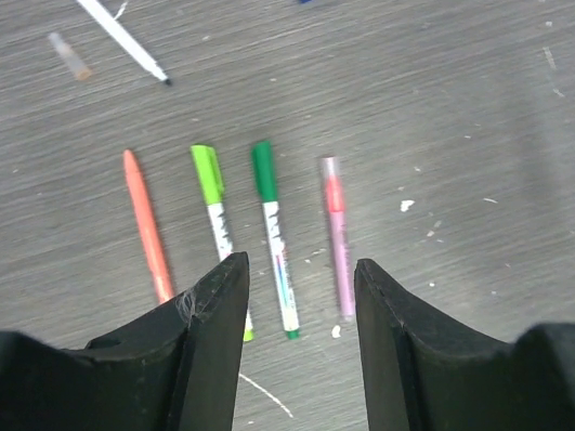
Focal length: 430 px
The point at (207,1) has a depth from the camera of 29.1 cm.
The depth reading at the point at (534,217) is 31.2 cm.
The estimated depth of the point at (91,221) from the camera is 30.0 cm.
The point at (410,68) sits 30.0 cm from the camera.
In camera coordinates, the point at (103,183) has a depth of 29.8 cm.
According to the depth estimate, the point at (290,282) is 30.7 cm from the camera.
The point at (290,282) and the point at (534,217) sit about 19.0 cm from each other.
